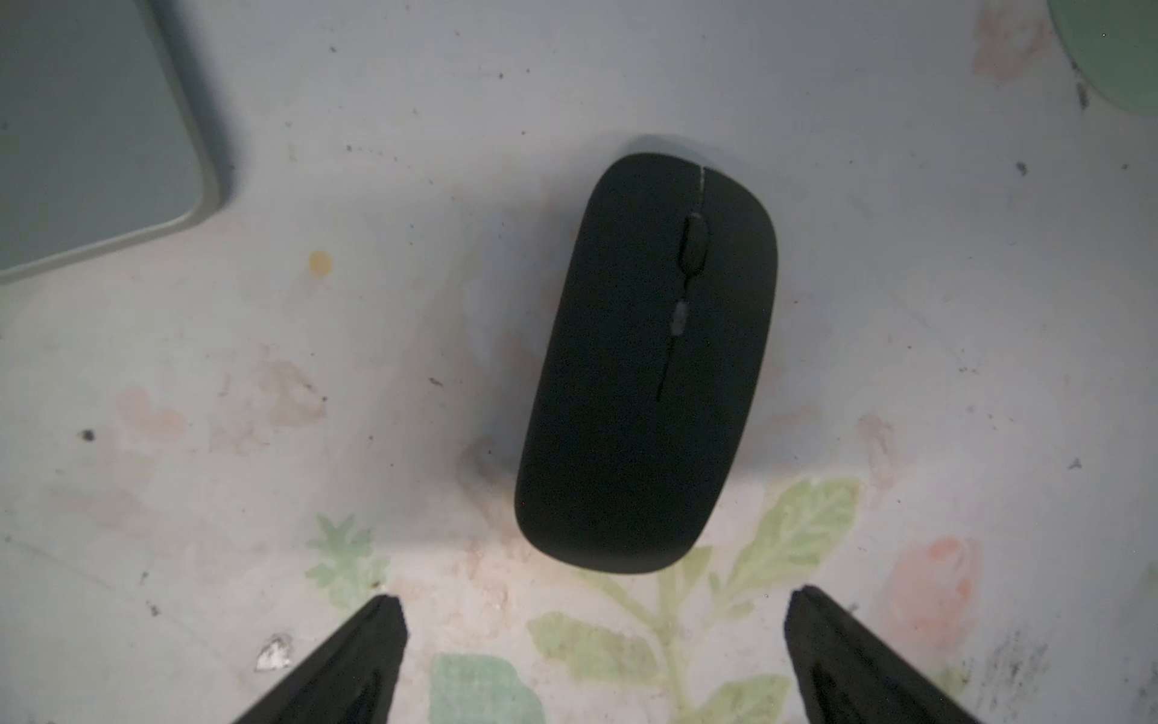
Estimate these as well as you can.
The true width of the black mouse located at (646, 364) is 6 centimetres.
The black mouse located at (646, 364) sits 11 centimetres from the camera.
